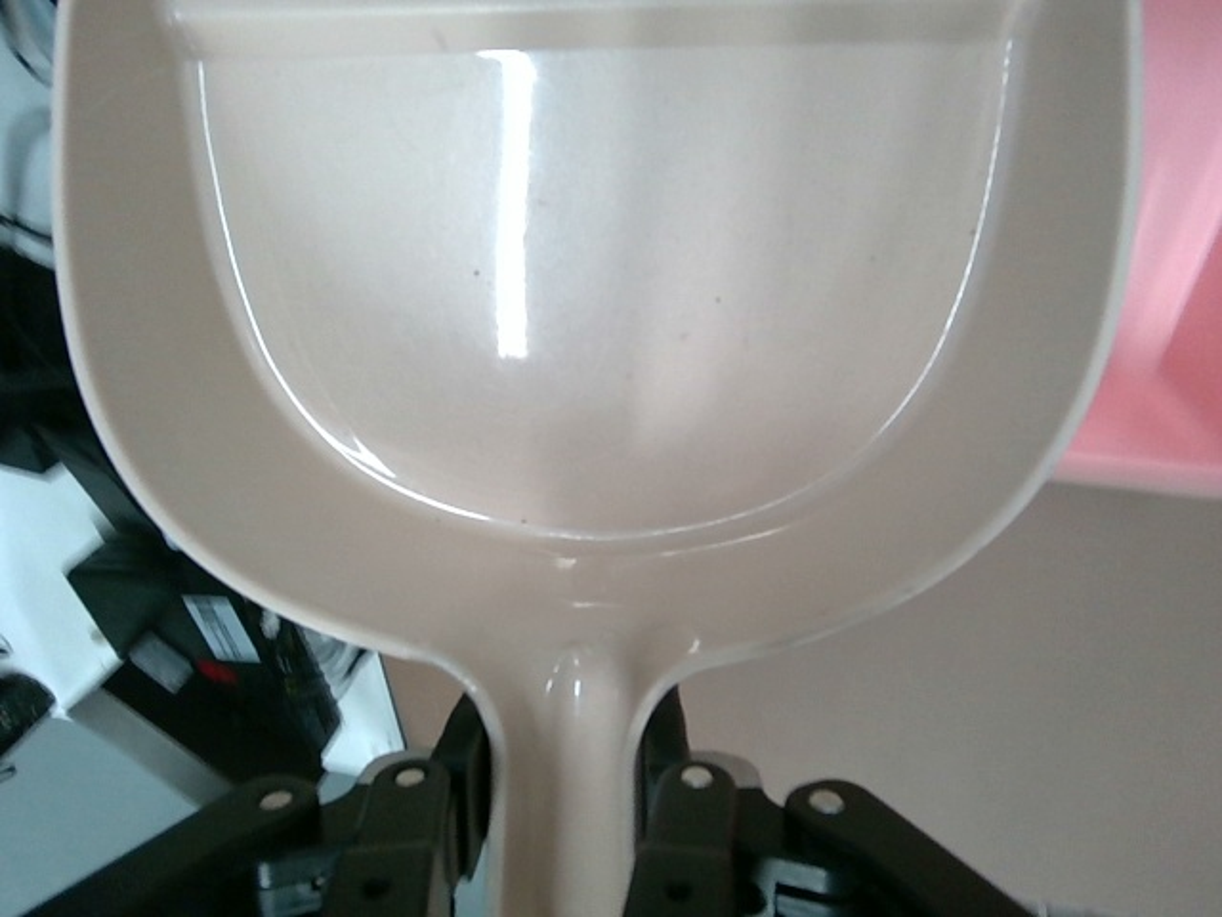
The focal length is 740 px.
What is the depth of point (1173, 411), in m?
0.396
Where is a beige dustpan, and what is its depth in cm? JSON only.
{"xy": [592, 323], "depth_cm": 20.2}
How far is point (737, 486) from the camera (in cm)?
19.8
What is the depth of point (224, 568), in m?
0.144
